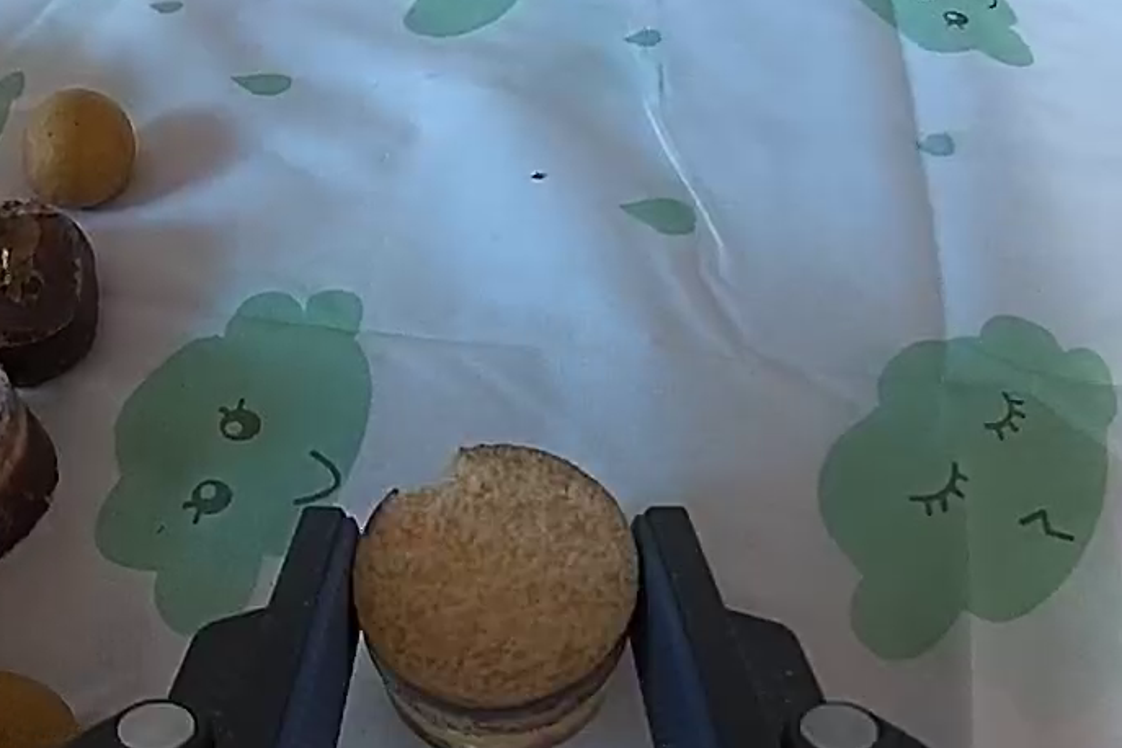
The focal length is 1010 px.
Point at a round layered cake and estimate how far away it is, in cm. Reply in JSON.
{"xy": [492, 618], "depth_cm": 10.6}
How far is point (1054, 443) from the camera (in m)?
0.141
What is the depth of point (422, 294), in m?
0.179
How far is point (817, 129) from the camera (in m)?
0.200
